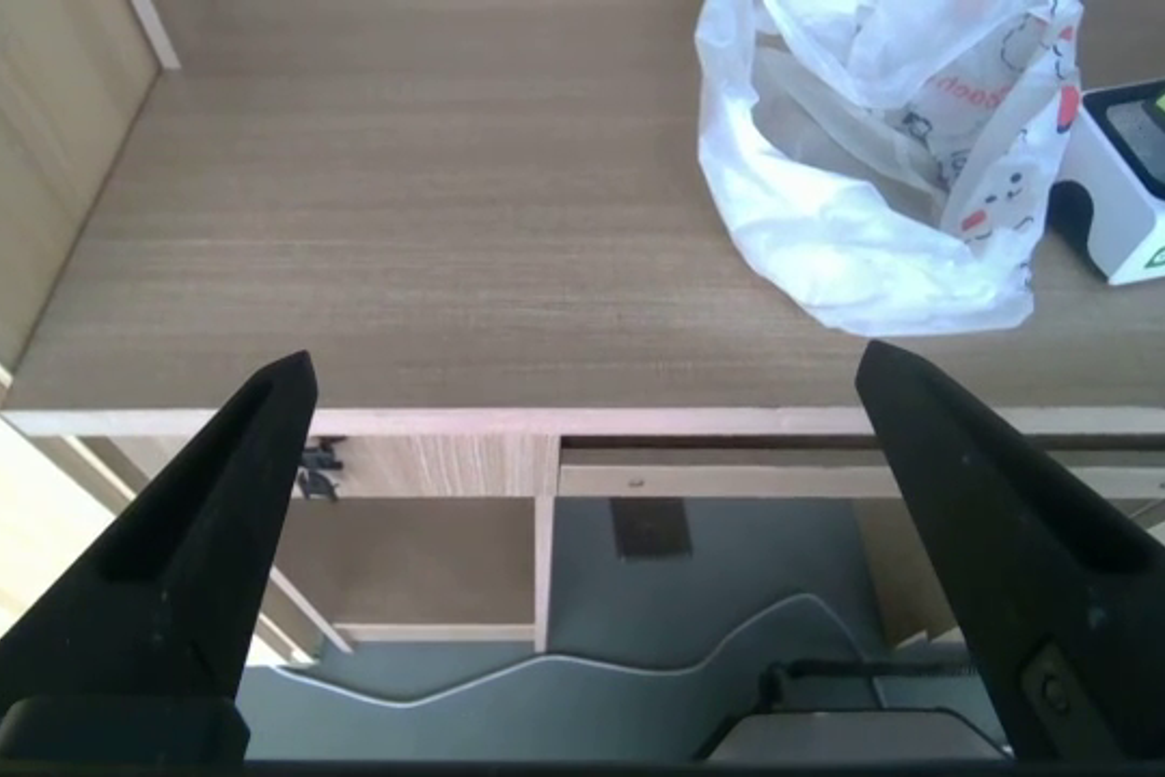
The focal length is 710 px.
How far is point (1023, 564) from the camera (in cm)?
8.8
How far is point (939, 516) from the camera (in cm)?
10.6
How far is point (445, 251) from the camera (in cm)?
45.6
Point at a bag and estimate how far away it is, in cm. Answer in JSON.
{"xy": [889, 106], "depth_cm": 52.3}
